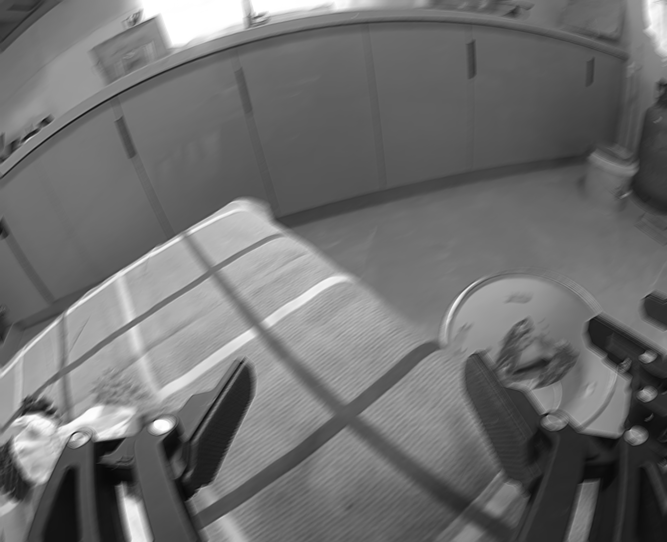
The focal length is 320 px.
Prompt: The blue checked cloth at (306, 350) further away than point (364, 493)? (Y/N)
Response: Y

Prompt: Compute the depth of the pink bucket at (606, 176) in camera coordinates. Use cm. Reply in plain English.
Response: 92.2 cm or so.

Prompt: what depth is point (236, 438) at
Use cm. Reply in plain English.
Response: That's 18.2 cm.

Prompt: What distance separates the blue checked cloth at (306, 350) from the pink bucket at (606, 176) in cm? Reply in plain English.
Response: Roughly 141.8 cm.

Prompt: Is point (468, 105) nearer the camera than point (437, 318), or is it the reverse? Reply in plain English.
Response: Point (437, 318) sits closer.

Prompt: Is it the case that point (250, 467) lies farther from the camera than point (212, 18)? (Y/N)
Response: N

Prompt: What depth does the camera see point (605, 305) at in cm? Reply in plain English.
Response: The depth is 71.4 cm.

